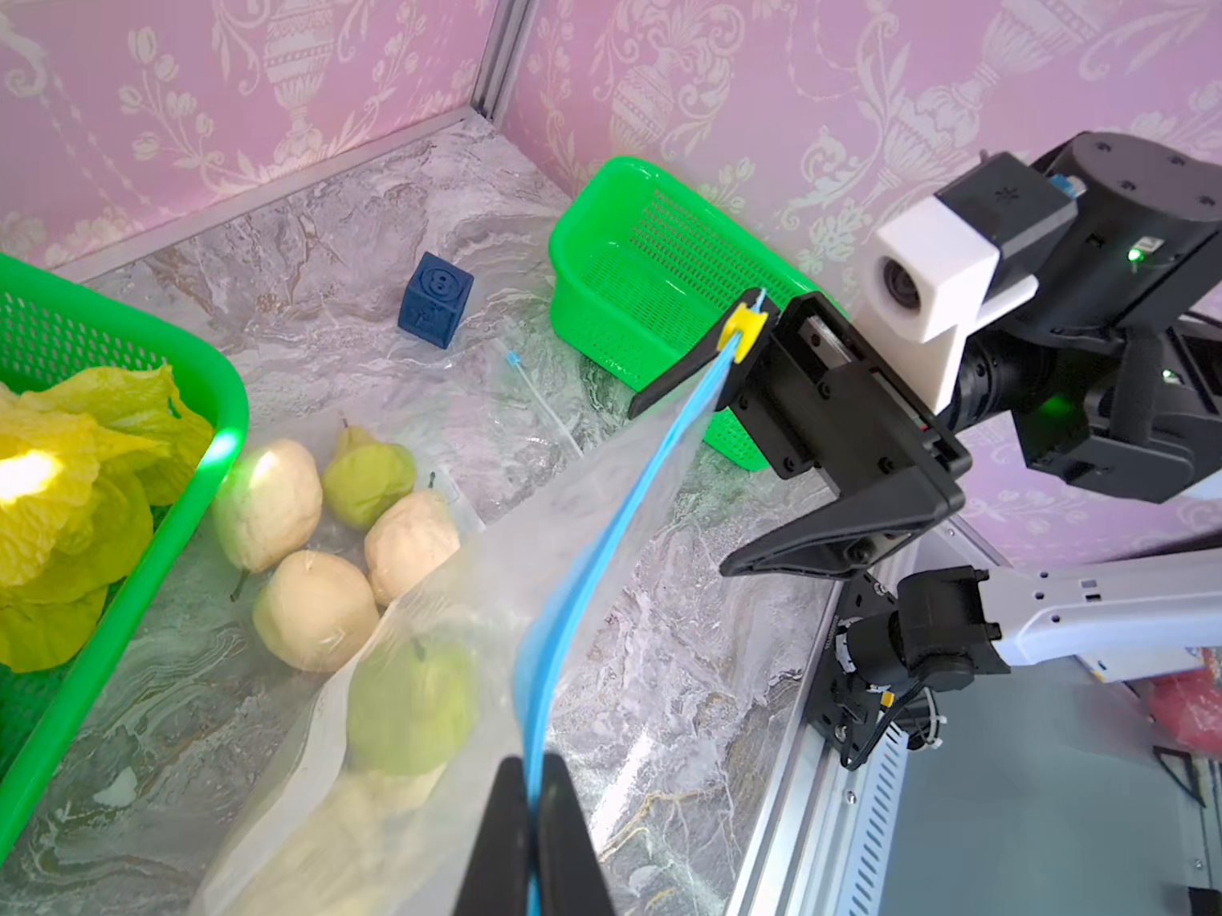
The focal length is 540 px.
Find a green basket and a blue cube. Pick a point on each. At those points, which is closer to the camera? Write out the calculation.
Green basket: at (653, 258), depth ~ 72.0 cm
Blue cube: at (439, 286), depth ~ 51.9 cm
Compare the depths: 51.9 < 72.0
Answer: blue cube
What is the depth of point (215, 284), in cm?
49.3
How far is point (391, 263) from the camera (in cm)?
57.8
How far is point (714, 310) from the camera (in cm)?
72.9
